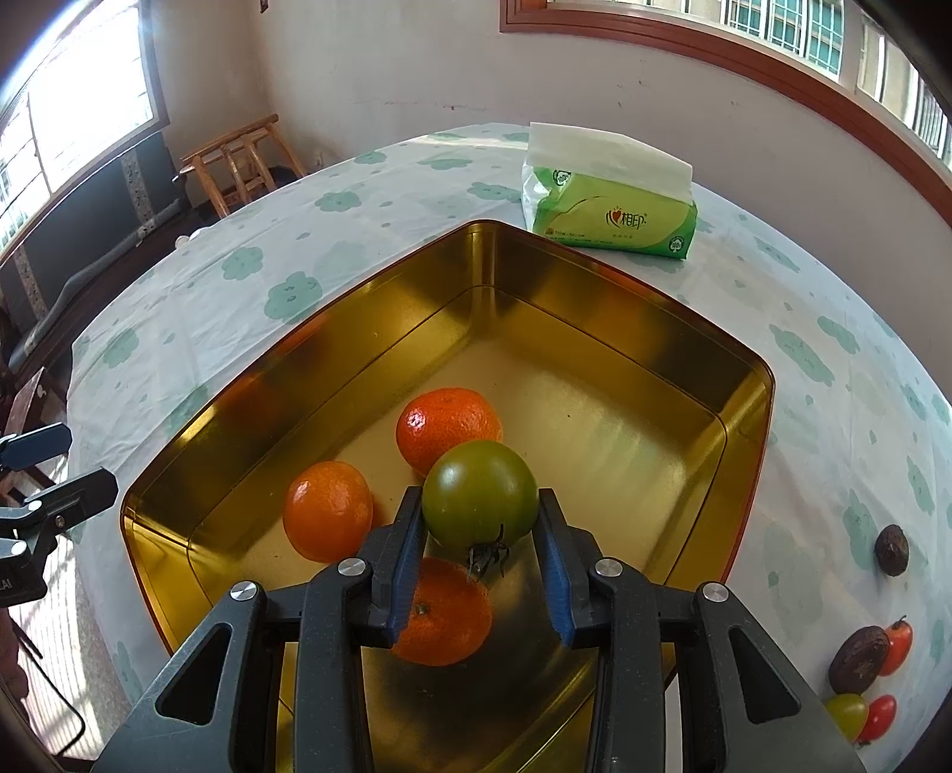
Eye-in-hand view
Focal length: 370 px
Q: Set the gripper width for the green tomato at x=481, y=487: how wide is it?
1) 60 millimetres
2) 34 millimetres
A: 2
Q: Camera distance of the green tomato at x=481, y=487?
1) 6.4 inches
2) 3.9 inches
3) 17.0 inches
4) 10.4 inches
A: 2
